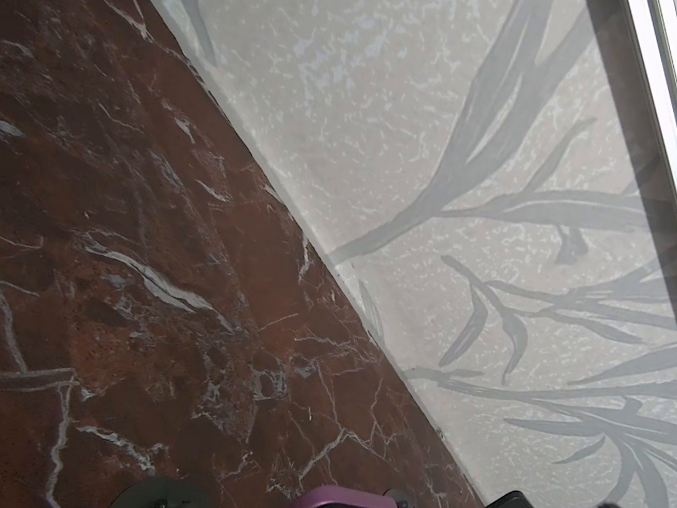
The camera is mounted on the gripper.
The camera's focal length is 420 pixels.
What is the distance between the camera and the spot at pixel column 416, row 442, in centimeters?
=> I'd estimate 55.1cm.
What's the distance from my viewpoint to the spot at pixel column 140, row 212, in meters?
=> It's 0.361m away.
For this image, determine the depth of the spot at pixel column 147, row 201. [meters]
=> The depth is 0.370m.
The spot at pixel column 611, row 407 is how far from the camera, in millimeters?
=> 528mm or so.
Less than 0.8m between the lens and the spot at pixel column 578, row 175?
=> yes
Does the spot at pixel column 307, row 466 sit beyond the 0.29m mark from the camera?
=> yes
